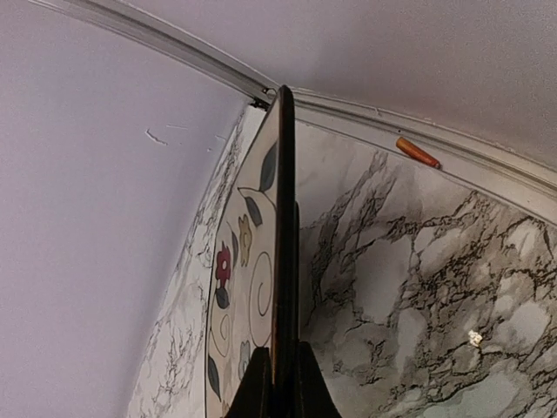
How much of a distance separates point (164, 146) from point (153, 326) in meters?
0.285

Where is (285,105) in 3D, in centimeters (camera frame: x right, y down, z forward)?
(0.5, -3.5, 10.1)

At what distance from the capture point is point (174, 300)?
0.392 metres

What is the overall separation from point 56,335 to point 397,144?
1.777 ft

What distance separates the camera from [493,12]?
0.065 metres

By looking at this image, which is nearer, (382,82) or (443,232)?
(443,232)

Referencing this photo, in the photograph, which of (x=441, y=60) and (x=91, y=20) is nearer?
(x=441, y=60)

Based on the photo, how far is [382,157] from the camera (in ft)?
0.661

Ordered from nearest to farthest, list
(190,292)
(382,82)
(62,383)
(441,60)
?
1. (441,60)
2. (382,82)
3. (190,292)
4. (62,383)

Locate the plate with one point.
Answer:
(251, 261)

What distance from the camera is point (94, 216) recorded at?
1.132 ft

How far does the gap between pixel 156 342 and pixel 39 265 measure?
21.3 centimetres

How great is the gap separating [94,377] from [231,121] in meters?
0.523

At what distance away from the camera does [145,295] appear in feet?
1.415

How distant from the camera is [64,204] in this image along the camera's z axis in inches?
12.48

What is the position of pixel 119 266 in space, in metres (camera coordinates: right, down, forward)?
(-0.220, 0.085, 0.391)

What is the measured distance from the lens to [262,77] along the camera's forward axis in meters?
0.353

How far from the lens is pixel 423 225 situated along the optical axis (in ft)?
0.549
